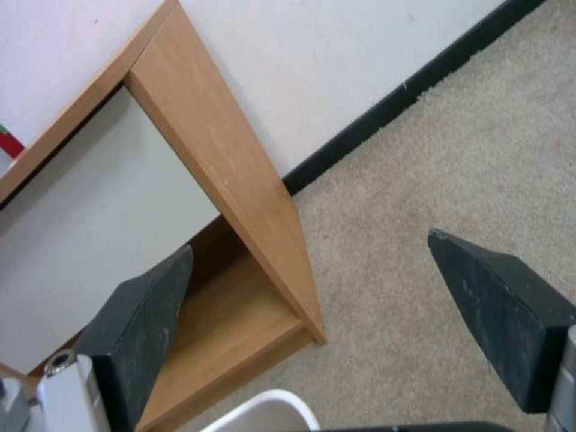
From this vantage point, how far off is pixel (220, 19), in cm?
about 60.1cm

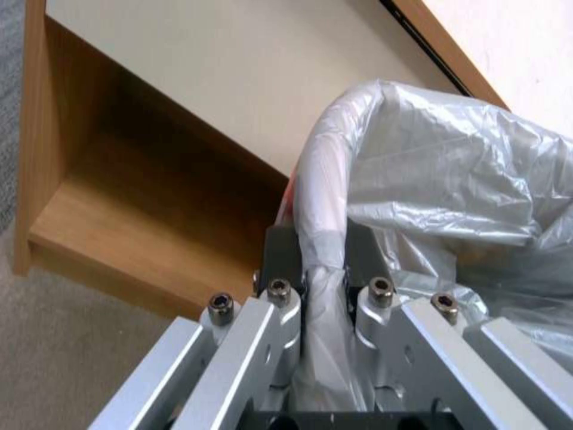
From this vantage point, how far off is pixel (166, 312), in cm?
about 43.1cm

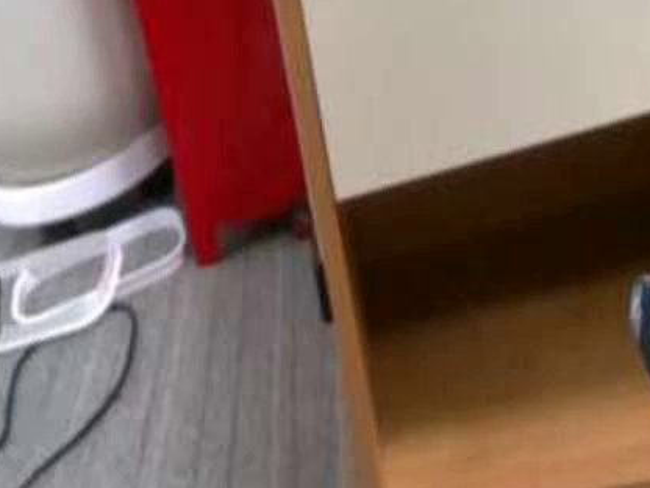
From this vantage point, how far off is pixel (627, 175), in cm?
about 78.6cm

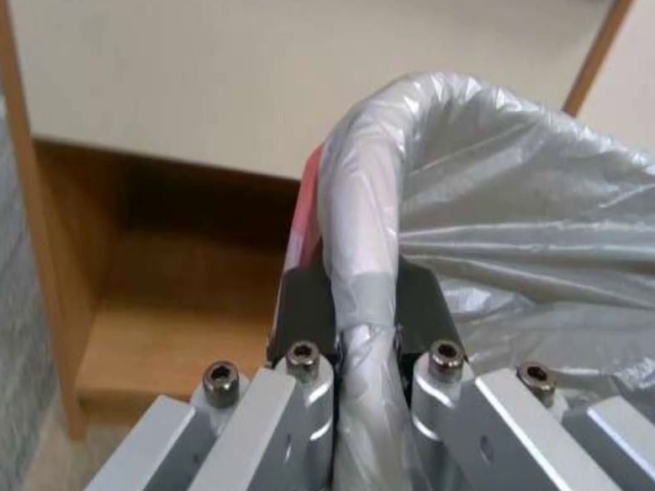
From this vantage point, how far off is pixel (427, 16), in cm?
about 25.7cm

